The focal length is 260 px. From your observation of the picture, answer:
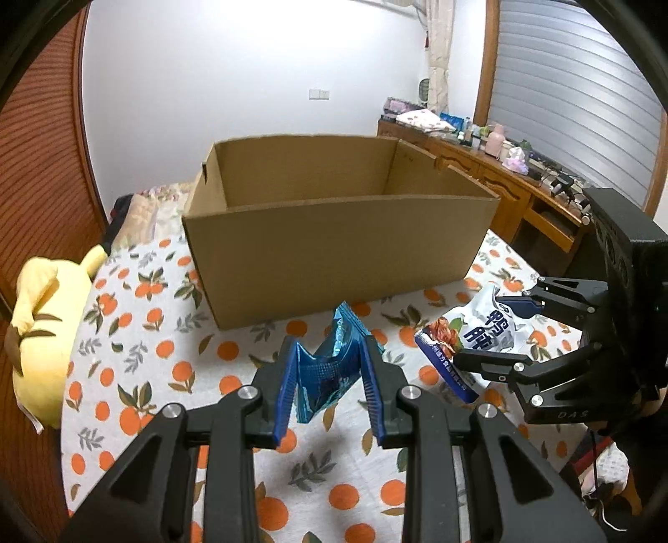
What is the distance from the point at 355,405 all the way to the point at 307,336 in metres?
0.077

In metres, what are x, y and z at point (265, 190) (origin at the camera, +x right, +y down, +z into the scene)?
(-0.102, -0.134, 0.372)

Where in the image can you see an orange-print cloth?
(167, 368)

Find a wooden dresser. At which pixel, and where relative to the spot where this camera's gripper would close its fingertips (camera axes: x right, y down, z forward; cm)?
(501, 175), offset (94.1, -59.9, 98.1)

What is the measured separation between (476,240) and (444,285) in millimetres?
70

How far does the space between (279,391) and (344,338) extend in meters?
0.050

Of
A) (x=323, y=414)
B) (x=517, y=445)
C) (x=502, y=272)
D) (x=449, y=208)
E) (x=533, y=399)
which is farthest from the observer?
(x=502, y=272)

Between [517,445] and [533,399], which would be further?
[533,399]

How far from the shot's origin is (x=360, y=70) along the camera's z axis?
5.302ft

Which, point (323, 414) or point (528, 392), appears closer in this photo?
point (528, 392)

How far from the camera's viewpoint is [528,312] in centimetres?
16.5

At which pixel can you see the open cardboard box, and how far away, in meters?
(334, 250), 0.202 meters

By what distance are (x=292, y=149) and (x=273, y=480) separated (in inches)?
15.53

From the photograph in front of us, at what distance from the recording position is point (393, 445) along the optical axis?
2.60 inches

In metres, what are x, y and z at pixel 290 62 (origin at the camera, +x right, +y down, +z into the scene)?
(-0.311, -1.613, 1.406)

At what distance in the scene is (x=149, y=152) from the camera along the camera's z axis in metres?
1.424

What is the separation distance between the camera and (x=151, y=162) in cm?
148.3

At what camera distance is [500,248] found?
1.254 ft

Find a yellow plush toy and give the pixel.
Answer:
(42, 333)

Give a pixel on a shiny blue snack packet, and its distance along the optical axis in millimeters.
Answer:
[334, 364], 118 millimeters

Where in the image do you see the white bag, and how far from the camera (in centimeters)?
[480,333], 15.7 centimeters

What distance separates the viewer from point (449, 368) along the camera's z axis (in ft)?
0.518

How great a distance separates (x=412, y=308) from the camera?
10.55 inches
